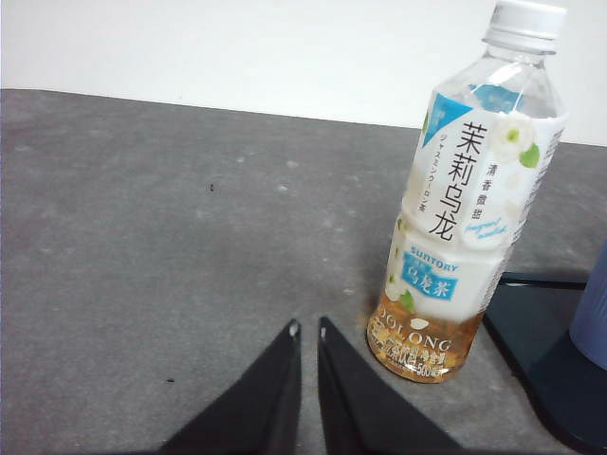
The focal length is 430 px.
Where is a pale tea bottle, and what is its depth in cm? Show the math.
Position in the image: (465, 200)
Opposite edges: (411, 164), (529, 212)
Apparent size = √((529 - 411)² + (212 - 164)²) = 127 px
Physical size ≈ 6.0 cm
Distance from the camera = focal length · physical size / apparent size = 430 · 6.0 / 127 = 20.3 cm
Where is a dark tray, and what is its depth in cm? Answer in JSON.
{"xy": [531, 350], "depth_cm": 30.6}
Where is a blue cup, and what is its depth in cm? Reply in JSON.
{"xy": [592, 313], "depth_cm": 30.1}
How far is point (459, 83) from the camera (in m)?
0.196
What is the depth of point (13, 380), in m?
0.236
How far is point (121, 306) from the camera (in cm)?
29.4
